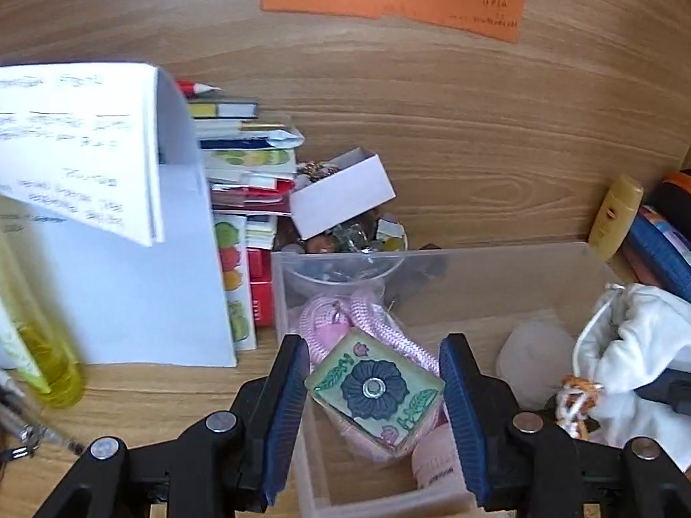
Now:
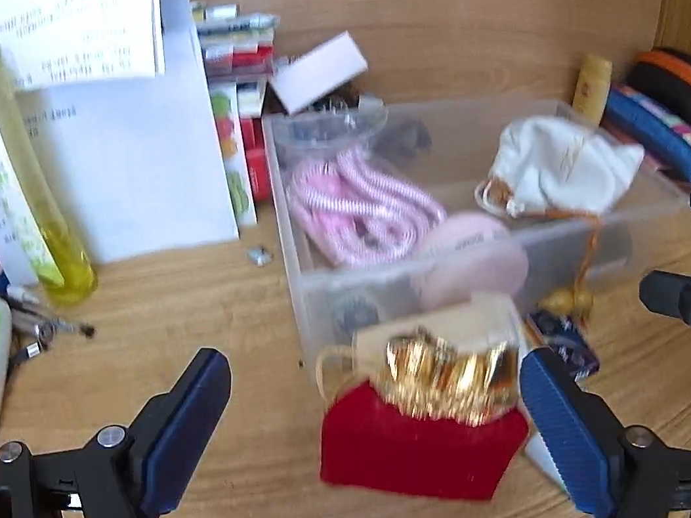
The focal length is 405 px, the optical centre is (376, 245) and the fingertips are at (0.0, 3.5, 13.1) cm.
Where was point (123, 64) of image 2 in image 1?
[111, 218]
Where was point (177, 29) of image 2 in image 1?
[180, 163]
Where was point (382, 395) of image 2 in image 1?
out of view
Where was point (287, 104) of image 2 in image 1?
[300, 227]
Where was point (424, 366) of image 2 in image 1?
out of view
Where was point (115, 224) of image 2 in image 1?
[105, 333]
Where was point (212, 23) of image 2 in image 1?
[224, 130]
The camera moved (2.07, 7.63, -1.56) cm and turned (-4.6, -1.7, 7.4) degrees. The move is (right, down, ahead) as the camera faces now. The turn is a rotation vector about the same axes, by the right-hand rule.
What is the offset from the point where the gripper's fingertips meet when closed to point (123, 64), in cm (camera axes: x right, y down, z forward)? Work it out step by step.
In image 1: (111, 218)
Lens distortion: too large to triangulate
Depth ≈ 14.8 cm
Right of the camera ≈ -11.8 cm
Down from the camera ≈ -8.4 cm
From the fingertips = (right, down, depth) - fingertips = (-11.8, -8.4, 14.8) - (0.0, 3.5, 13.1) = (-11.8, -11.9, 1.7) cm
Between the fingers? no
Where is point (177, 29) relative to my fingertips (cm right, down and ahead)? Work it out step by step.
In image 1: (180, 163)
Lens distortion: too large to triangulate
Depth ≈ 17.2 cm
Right of the camera ≈ -10.5 cm
Down from the camera ≈ -11.4 cm
From the fingertips = (right, down, depth) - fingertips = (-10.5, -11.4, 17.2) - (0.0, 3.5, 13.1) = (-10.5, -14.9, 4.1) cm
Between the fingers? no
